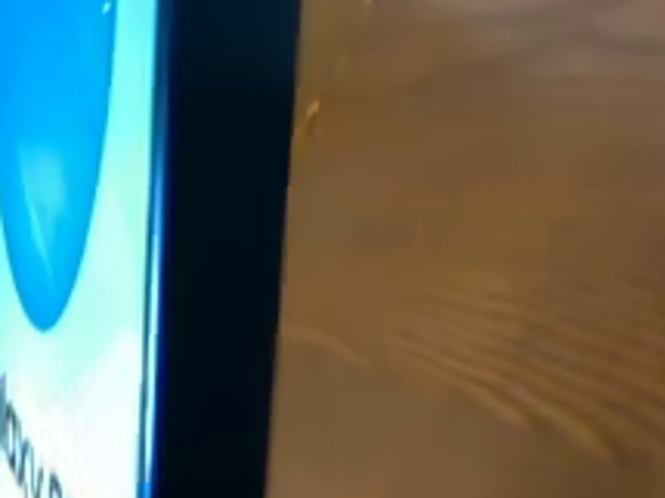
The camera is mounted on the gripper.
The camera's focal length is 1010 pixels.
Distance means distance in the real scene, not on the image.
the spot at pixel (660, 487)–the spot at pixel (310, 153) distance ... 54.3 centimeters
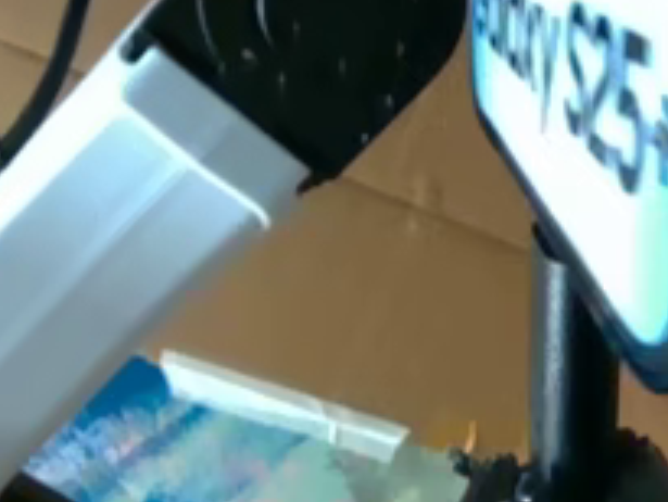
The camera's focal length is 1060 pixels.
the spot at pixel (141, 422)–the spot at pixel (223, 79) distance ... 79.8 centimeters
